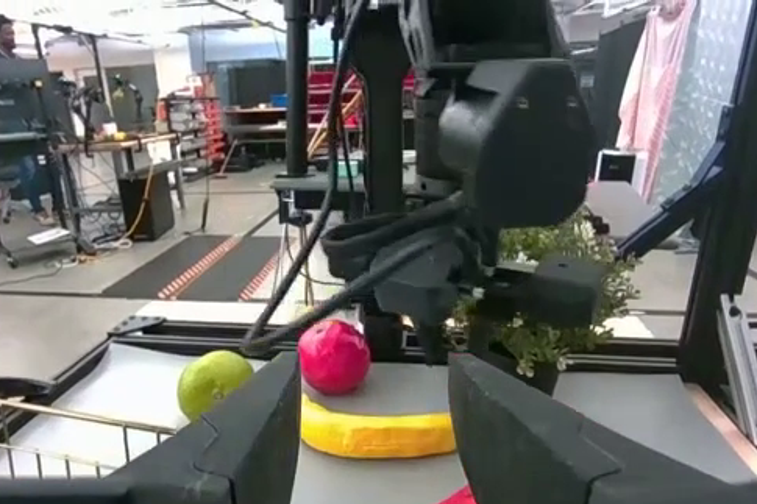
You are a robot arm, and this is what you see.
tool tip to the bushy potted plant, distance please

35.9 cm.

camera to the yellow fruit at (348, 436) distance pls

45.4 cm.

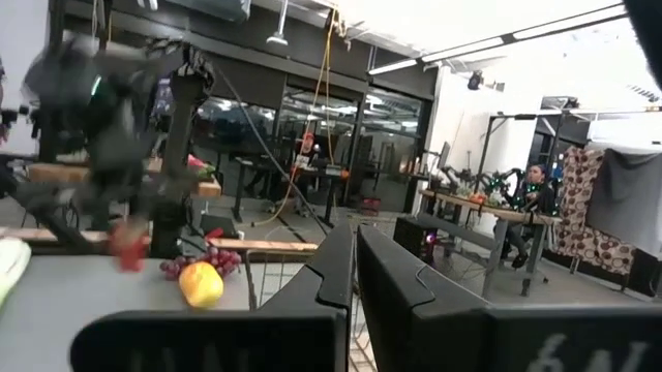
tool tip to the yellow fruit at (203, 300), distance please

36.4 cm.

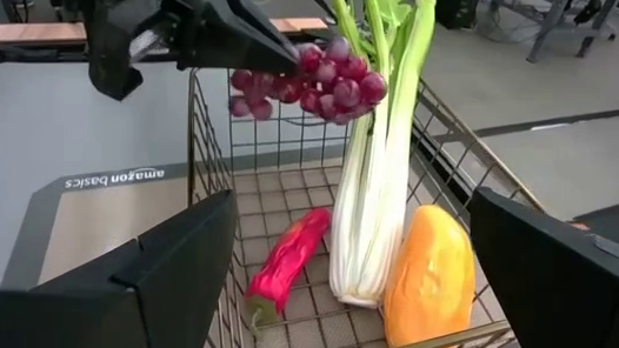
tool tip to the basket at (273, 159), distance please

34.9 cm.

